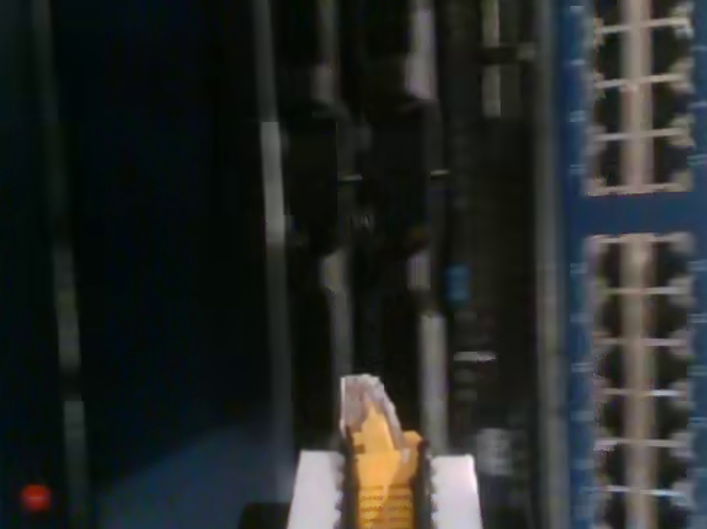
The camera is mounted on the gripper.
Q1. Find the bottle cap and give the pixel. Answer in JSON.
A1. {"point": null}

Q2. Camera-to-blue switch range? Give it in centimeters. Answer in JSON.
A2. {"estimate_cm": 23.7}

